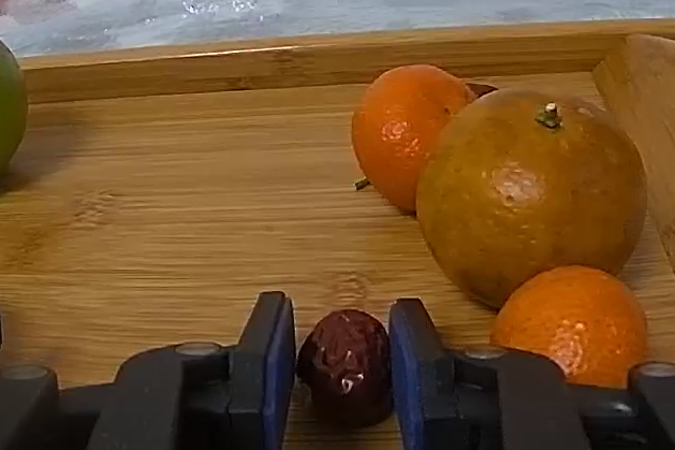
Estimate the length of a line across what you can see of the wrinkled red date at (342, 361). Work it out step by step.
Physical span ~ 2.4 cm
Edges: (339, 310), (347, 426)
Apparent span = sqrt((347 - 339)**2 + (426 - 310)**2) = 116 px
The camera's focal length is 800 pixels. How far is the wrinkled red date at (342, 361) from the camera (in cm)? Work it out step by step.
Depth = focal length * physical span / apparent span = 800 * 2.4 / 116 = 16.6 cm
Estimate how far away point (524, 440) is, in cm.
7.5
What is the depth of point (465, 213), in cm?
16.8
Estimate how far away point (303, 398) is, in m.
0.165
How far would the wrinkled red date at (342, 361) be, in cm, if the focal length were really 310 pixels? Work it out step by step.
Depth = focal length * physical span / apparent span = 310 * 2.4 / 116 = 6.4 cm
